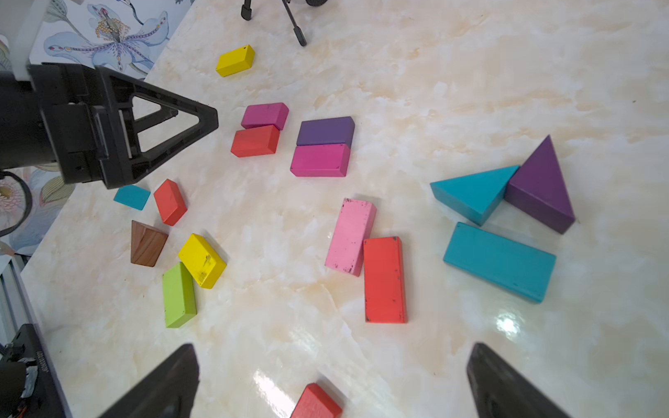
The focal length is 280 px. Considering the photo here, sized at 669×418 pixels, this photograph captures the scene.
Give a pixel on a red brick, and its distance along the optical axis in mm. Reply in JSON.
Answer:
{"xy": [383, 279], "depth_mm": 216}

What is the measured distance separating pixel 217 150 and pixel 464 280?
13.46 inches

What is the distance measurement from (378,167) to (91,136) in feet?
0.709

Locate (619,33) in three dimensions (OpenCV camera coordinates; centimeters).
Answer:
(22.4, -12.8, 21.8)

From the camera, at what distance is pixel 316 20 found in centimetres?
39.0

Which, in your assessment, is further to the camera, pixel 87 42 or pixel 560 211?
pixel 87 42

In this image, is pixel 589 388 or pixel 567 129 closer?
pixel 589 388

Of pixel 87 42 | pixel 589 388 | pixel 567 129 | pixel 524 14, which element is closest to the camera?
pixel 589 388

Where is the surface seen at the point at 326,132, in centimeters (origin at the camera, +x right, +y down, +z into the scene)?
(-0.9, -7.6, 29.2)

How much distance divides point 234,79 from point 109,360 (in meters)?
0.391

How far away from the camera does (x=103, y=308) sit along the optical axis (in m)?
0.376

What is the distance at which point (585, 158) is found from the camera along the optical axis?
0.199 metres

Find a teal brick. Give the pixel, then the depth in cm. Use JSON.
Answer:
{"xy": [500, 261], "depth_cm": 18.7}

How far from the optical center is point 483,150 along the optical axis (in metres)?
0.232

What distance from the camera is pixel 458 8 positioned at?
29.3cm

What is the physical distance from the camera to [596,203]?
188mm

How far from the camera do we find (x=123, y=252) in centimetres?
39.9

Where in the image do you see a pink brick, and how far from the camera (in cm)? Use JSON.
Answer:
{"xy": [349, 236], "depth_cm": 24.1}

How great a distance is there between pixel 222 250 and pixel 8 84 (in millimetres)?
206

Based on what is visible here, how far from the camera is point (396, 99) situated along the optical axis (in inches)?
11.28
